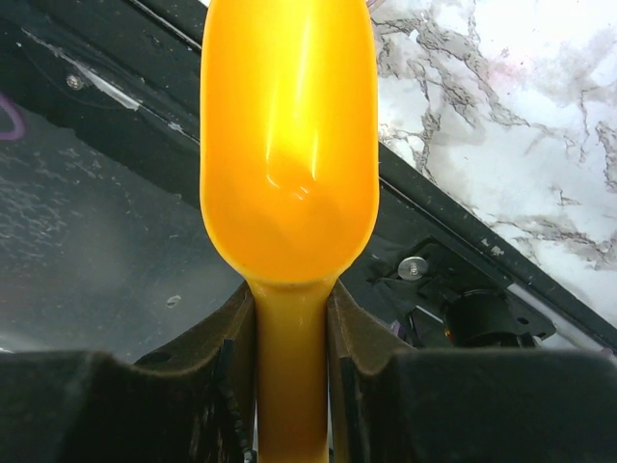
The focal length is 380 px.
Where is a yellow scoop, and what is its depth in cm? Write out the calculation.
Pixel: (290, 187)
Opposite edges: (208, 231), (370, 231)
Size in the image = 370 - 208 = 162 px
True size ≈ 5.2 cm
Depth = focal length · true size / size in the image = 380 · 5.2 / 162 = 12.2 cm
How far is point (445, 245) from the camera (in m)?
0.366
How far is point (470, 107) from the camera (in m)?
0.287
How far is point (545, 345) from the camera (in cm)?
44.3
